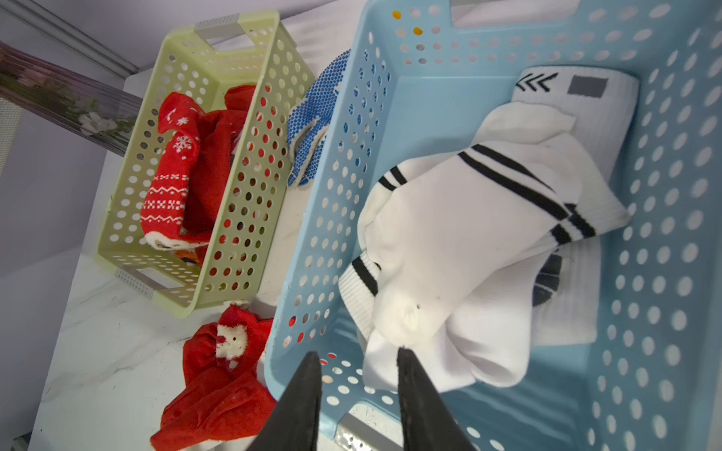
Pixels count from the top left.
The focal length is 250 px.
<question>Give me the range from the camera to pixel (497, 54). In mm, please. Digits only.</question>
<answer>211</answer>
<question>What distance is pixel (525, 47) from the camera at (mm)? Digits only.</question>
<answer>198</answer>
<question>Which is farther out, pixel (136, 221) or pixel (240, 313)?</question>
<answer>pixel (136, 221)</answer>
<question>Would you say pixel (501, 379) lies more than 300 millimetres from where the camera is? True or false?</question>
<answer>False.</answer>
<question>Need to know the nearer one: pixel (227, 392) or pixel (99, 303).</question>
<answer>pixel (227, 392)</answer>
<question>how far is it pixel (497, 54) to pixel (136, 221)
In mm, please. Digits only.</question>
<answer>458</answer>
